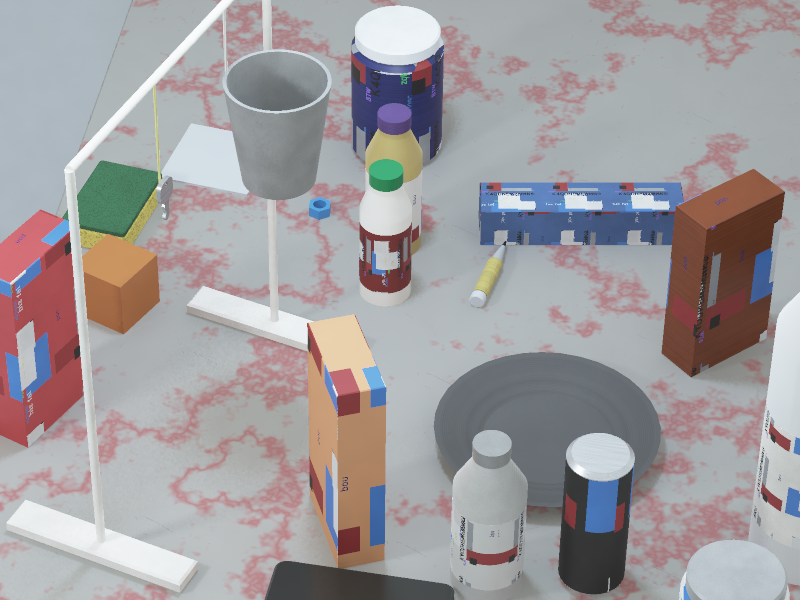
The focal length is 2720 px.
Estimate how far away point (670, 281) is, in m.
2.326
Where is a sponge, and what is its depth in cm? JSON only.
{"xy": [115, 202], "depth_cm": 249.3}
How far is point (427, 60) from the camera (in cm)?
251.0
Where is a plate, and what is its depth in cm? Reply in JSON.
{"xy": [545, 415], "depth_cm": 231.4}
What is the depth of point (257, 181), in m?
2.162
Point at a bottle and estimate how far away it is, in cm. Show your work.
Position in the image: (385, 236)
Edge pixels: (359, 232), (411, 232)
Apparent size = 411 - 359 = 52 px
Actual size ≈ 4.6 cm
Depth = focal length * actual size / apparent size = 2720 * 4.6 / 52 = 240.6 cm
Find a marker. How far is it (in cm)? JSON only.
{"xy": [487, 278], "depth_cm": 243.7}
